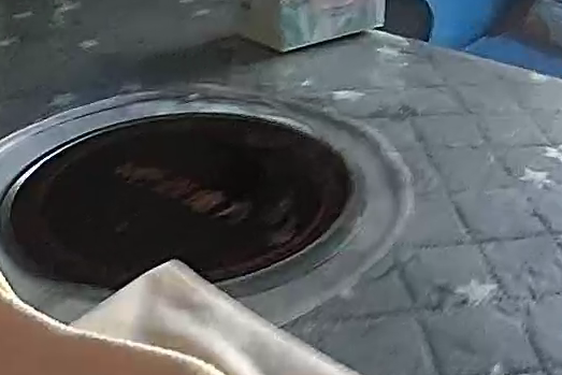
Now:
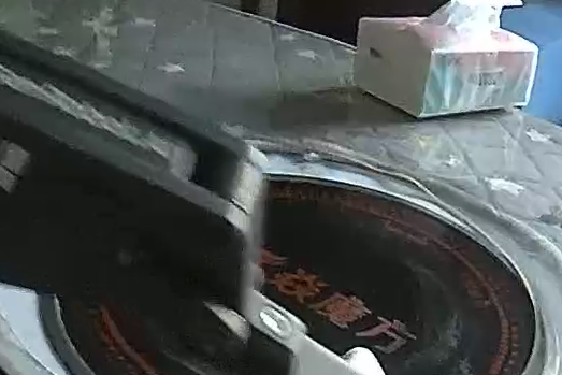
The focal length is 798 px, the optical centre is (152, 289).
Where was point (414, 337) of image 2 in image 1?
[256, 210]
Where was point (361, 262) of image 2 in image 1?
[223, 167]
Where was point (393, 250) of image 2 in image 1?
[248, 155]
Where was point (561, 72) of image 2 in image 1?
out of view
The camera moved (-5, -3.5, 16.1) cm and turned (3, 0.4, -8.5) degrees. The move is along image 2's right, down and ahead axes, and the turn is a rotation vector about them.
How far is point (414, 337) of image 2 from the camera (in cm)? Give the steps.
Same point in image 1: (256, 210)
Lens distortion: too large to triangulate
Depth ~ 34.2 cm
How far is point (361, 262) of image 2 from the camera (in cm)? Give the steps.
Same point in image 1: (223, 167)
Lens distortion: too large to triangulate
Depth ~ 39.5 cm
